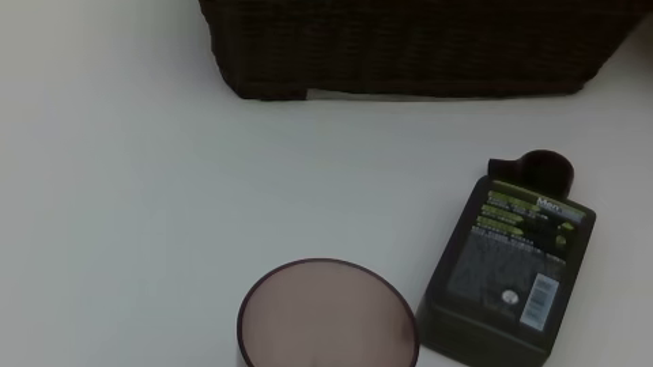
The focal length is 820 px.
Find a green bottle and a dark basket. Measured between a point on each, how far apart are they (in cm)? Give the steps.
Green bottle: at (509, 275), depth ≈ 39.7 cm
Dark basket: at (408, 45), depth ≈ 46.6 cm
Difference across the image ≈ 13.3 cm
Depth difference = 46.6 - 39.7 = 6.9 cm
Distance = sqrt(difference across the image^2 + depth difference^2) = sqrt(13.3^2 + 6.9^2) = 15.0 cm
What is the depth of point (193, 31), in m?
0.553
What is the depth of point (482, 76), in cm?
49.1
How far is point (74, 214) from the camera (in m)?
0.456
